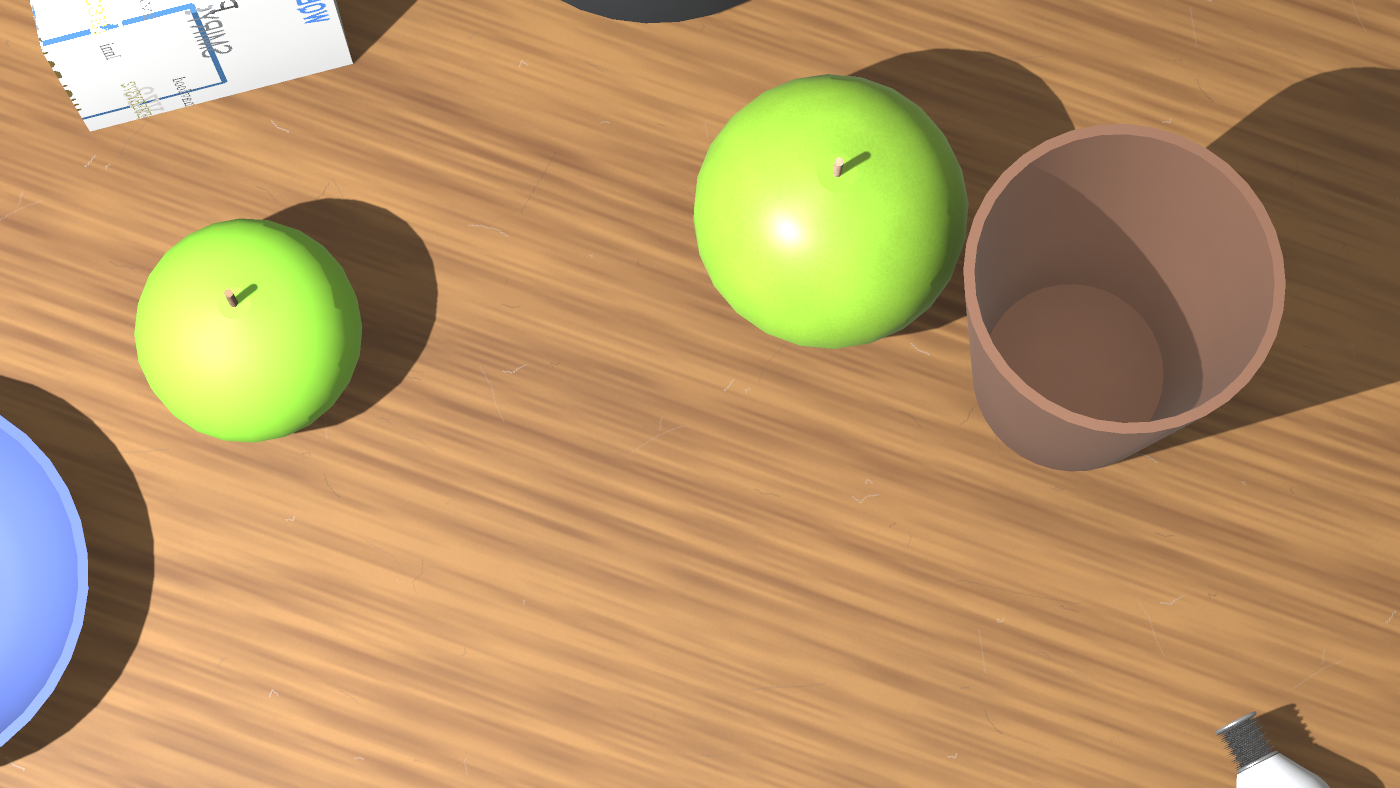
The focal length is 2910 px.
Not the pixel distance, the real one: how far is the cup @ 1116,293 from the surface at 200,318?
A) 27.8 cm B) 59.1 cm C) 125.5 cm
A
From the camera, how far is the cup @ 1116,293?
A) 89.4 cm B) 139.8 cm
A
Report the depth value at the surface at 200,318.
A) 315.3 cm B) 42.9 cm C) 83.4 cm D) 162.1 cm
C
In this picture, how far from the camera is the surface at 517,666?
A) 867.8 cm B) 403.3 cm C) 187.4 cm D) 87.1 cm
D
